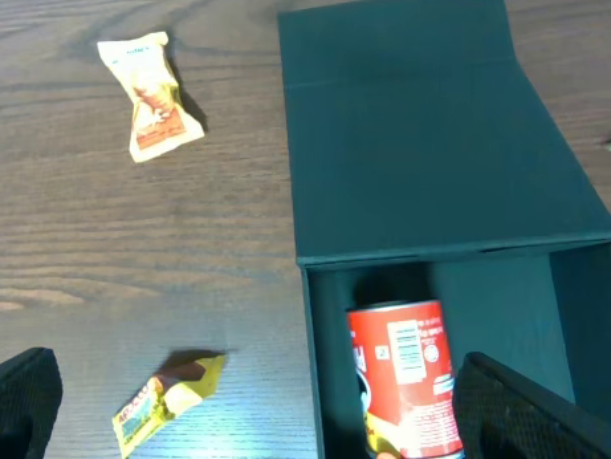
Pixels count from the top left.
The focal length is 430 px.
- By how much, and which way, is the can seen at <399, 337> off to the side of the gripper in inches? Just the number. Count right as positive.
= 3.7
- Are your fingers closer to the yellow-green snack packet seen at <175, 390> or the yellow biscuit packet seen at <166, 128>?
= yellow-green snack packet
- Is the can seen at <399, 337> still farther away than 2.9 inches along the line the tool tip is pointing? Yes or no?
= yes
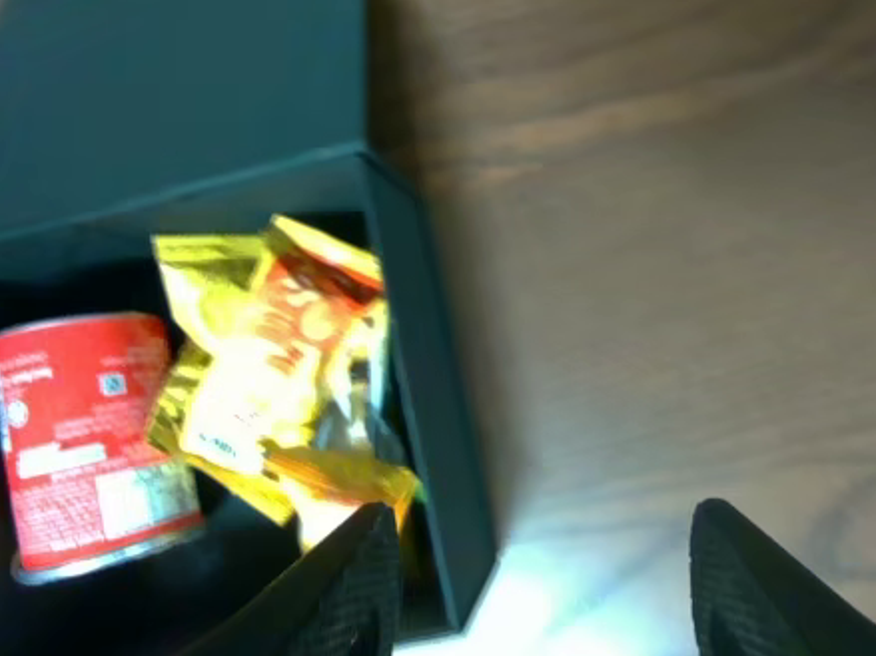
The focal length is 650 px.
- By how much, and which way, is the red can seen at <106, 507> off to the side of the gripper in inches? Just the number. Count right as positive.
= -6.7
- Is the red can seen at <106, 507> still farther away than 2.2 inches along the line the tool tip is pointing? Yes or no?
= yes
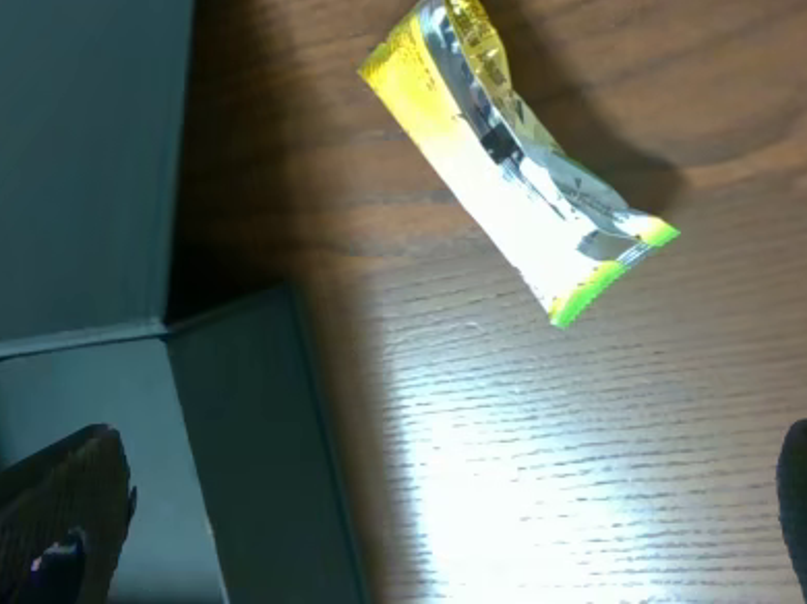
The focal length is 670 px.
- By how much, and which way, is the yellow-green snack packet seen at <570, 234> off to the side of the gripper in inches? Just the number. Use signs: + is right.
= 1.6
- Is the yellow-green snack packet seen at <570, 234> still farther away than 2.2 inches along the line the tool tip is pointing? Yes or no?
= yes
